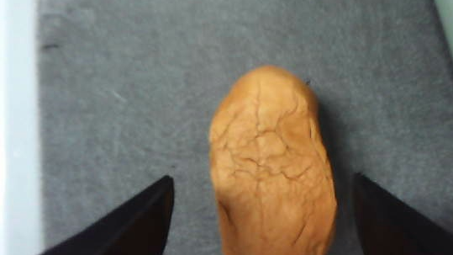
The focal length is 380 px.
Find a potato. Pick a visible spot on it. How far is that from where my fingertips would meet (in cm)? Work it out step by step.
Where the fingertips would meet: at (265, 187), depth ≈ 12.3 cm
Potato: at (271, 172), depth ≈ 14.7 cm
Forward = object depth - fingertip depth = 14.7 - 12.3 = 2.4 cm
Right of the fingertips ≈ 0.2 cm
Down from the fingertips ≈ 0.0 cm
Distance = √(forward² + right² + down²) = √(2.4² + 0.2² + 0.0²) = 2.4 cm
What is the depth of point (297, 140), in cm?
15.2
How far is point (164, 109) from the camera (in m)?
0.202
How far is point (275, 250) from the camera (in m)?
0.140
